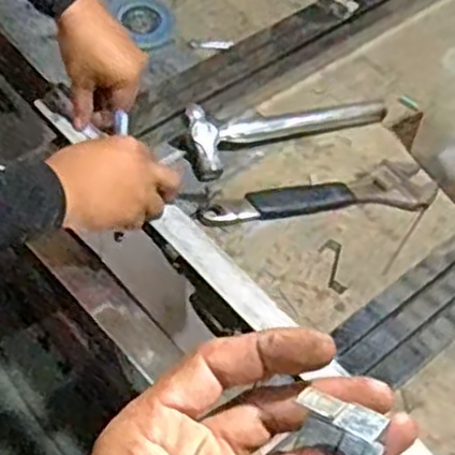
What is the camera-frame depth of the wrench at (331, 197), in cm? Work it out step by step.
Edge pixels: (197, 207), (437, 189)
Real size parallel to the image plane ≈ 28.6 cm
Size in pixels = √((437 − 197)² + (207 − 189)²) = 241 px
Focal length ≈ 790 px
Depth = focal length × real size ÷ size in pixels = 790 × 28.6 ÷ 241 = 93.8 cm
